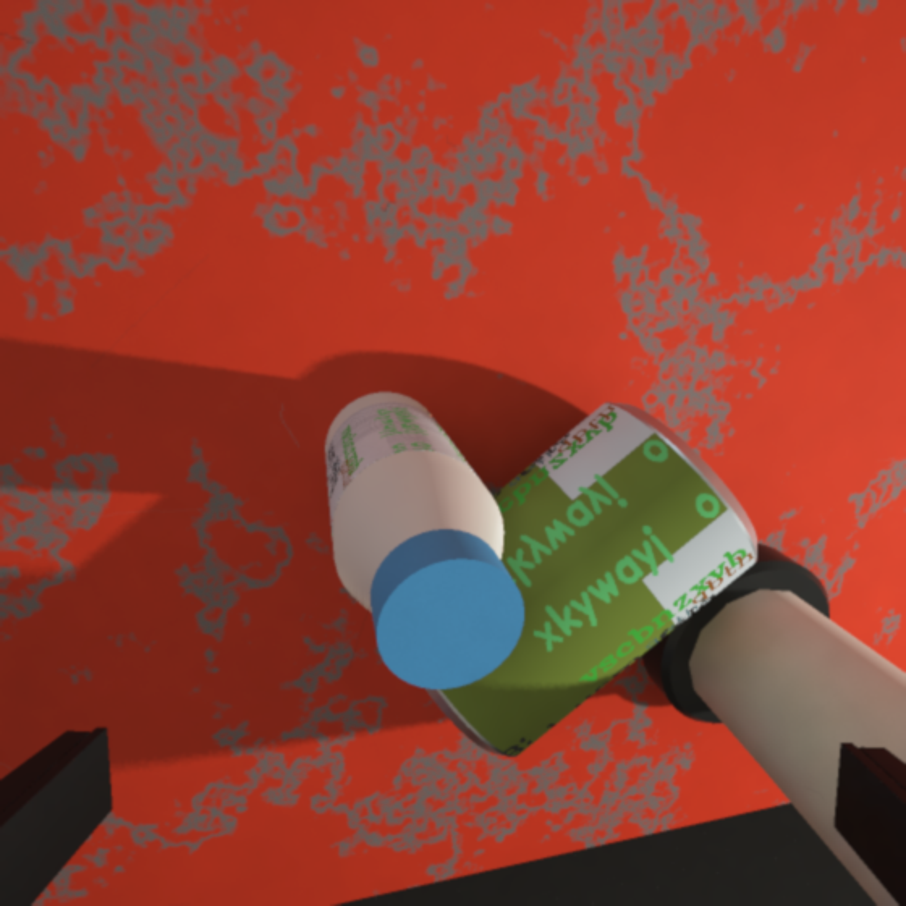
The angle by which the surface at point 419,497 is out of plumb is 21°.
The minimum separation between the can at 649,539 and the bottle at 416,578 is 0.008 meters.
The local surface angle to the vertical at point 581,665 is 87°.
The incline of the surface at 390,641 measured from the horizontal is 0°.
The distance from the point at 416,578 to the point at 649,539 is 0.090 meters.
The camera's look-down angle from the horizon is 67°.
